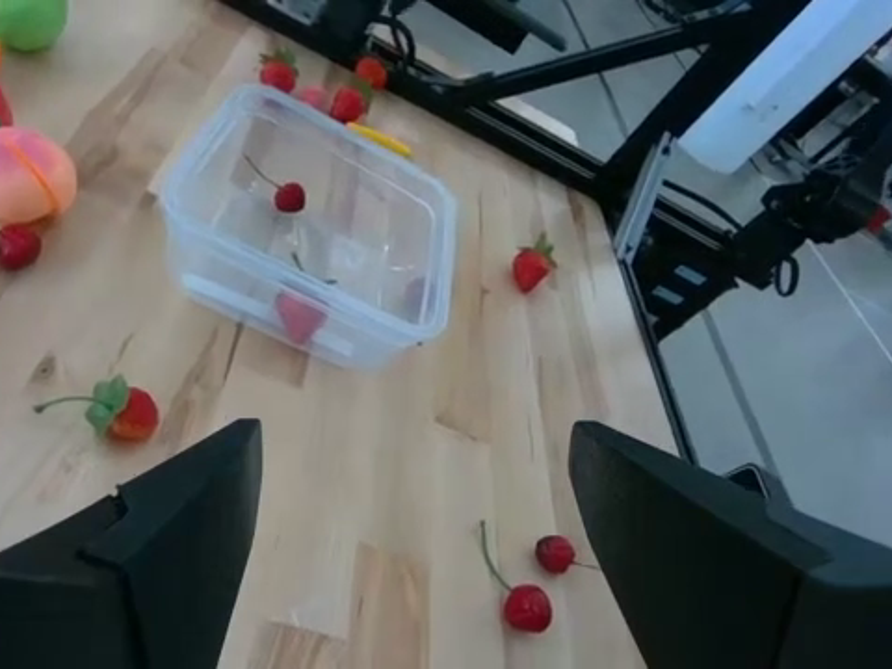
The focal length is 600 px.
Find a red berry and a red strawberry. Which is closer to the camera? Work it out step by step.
Red berry: at (526, 604), depth ≈ 31.3 cm
Red strawberry: at (534, 262), depth ≈ 51.8 cm
Comparison: 31.3 < 51.8
Answer: red berry
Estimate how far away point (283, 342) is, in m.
0.37
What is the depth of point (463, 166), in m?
0.63
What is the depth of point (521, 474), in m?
0.39
